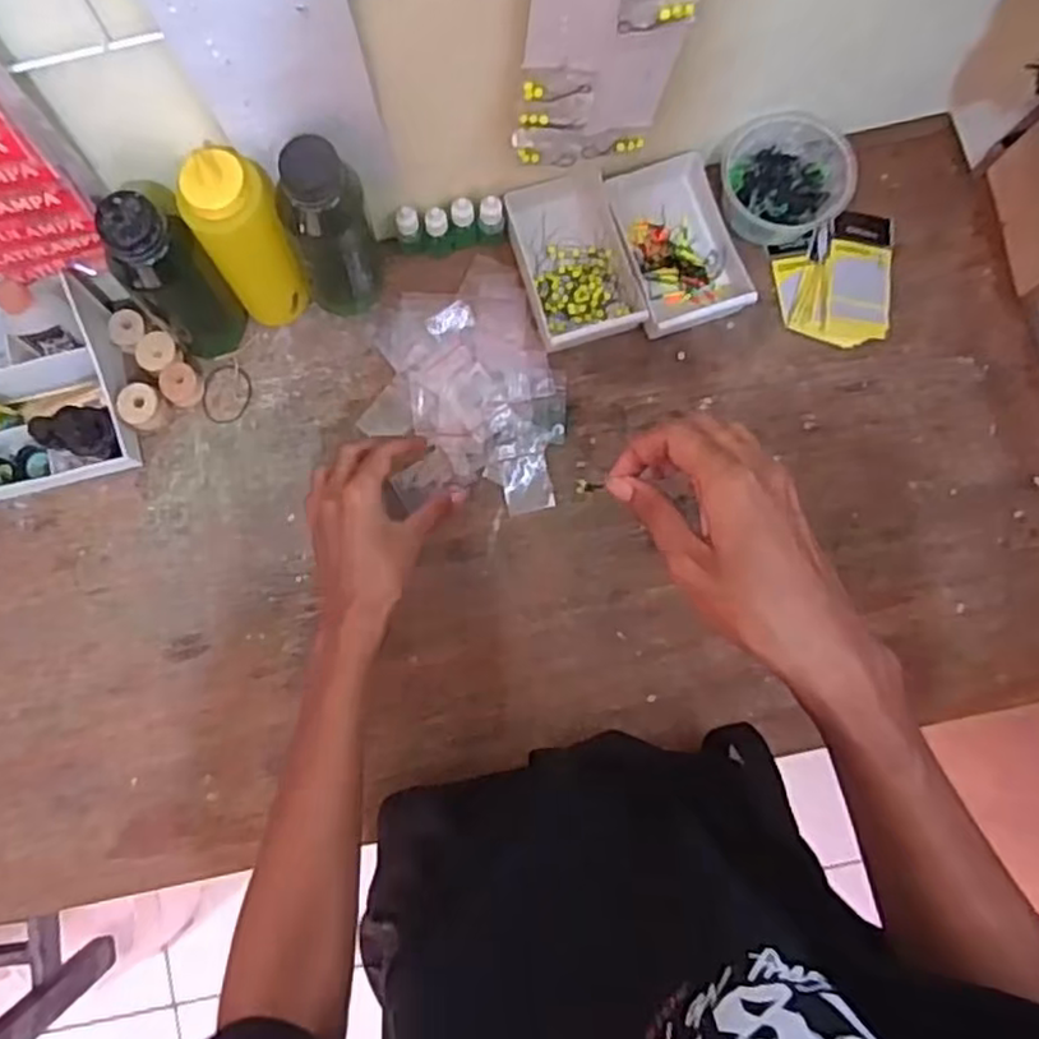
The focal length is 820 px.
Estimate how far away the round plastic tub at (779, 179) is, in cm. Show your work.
Opposite edges: (719, 177), (857, 177)
Actual size ≈ 11.2 cm
Size in pixels = 857 − 719 = 138 px
Distance from the camera = focal length × actual size ÷ size in pixels = 820 × 11.2 ÷ 138 = 66.6 cm
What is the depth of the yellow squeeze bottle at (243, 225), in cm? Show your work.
Opposite edges: (191, 150), (303, 313)
Actual size ≈ 15.0 cm
Size in pixels = √((303 − 191)² + (313 − 150)²) = 198 px
Distance from the camera = focal length × actual size ÷ size in pixels = 820 × 15.0 ÷ 198 = 62.1 cm
